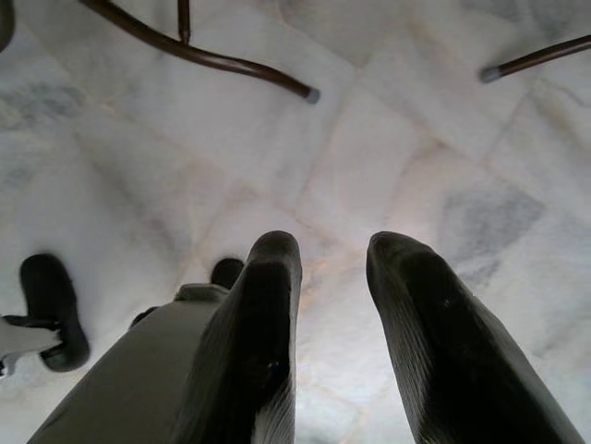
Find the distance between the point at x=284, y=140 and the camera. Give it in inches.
approx. 26.5 inches

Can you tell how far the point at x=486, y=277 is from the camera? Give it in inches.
approx. 27.0 inches

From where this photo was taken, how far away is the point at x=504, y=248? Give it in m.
approx. 0.689 metres

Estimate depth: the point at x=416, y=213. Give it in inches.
approx. 26.8 inches

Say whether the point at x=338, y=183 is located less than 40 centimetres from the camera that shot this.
no

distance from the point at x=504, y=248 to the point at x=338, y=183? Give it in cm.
approx. 33.2 centimetres

